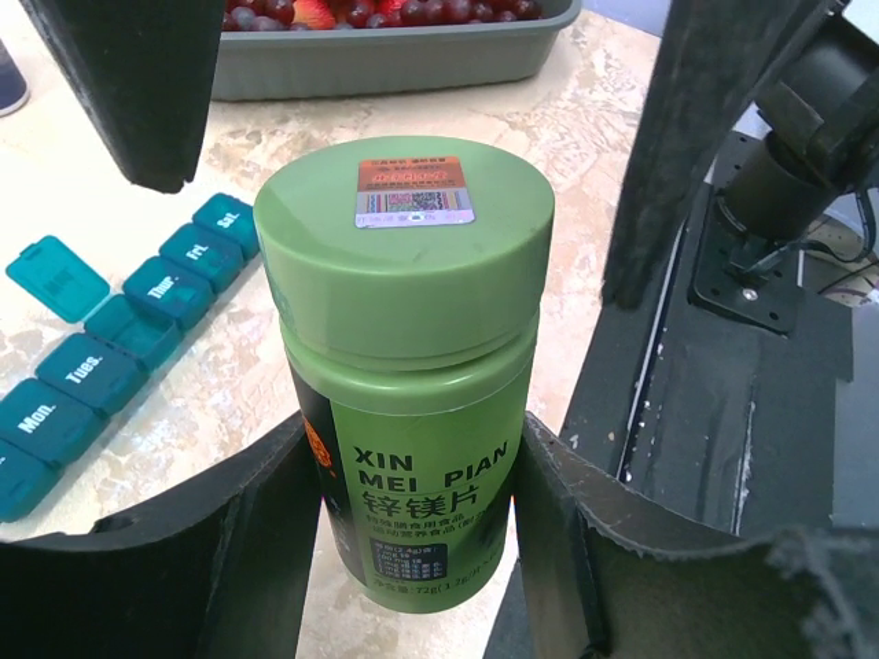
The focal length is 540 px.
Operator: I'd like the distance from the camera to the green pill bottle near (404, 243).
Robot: 77 millimeters.
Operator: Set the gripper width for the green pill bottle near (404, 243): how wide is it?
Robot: 43 millimeters.
